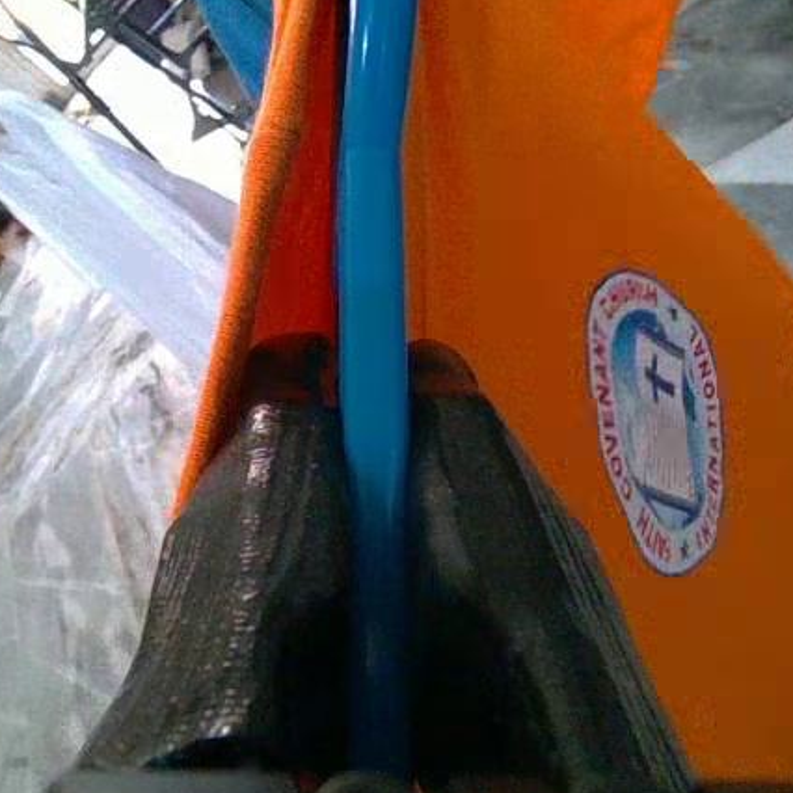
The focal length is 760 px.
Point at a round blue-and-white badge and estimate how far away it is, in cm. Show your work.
Pixel: (658, 421)
Edges: (642, 273), (674, 576)
Size in pixels = sqrt((674 - 642)^2 + (576 - 273)^2) = 305 px
True size ≈ 6.7 cm
Depth = focal length * true size / size in pixels = 760 * 6.7 / 305 = 16.7 cm
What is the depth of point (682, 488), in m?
0.166
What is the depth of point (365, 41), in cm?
8.4
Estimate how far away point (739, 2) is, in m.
0.997
